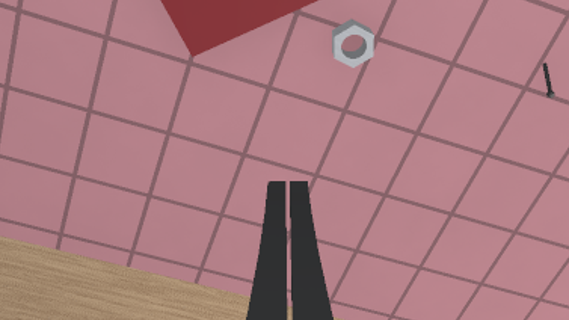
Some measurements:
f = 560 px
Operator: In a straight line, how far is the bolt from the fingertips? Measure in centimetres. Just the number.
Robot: 31.7
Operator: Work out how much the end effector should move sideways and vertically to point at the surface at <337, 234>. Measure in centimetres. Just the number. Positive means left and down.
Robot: (-4.4, +21.2)
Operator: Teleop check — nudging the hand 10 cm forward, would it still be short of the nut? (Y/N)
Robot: Y.
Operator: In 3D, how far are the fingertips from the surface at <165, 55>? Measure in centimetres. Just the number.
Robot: 25.9
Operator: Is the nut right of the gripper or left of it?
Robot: right
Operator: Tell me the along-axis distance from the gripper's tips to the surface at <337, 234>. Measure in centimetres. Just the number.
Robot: 24.2
